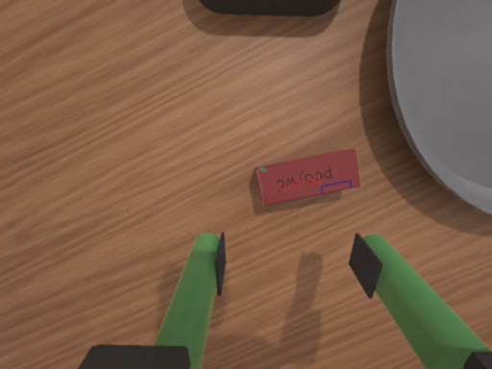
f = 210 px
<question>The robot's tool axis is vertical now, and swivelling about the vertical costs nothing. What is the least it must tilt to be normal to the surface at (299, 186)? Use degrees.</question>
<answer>0 deg</answer>
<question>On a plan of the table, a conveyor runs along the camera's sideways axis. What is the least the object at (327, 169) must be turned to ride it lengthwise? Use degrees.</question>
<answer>11 deg</answer>
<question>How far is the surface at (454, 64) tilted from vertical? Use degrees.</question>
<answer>90 deg</answer>
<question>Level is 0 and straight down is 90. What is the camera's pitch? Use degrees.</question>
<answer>83 deg</answer>
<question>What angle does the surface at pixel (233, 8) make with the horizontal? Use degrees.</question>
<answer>90 deg</answer>
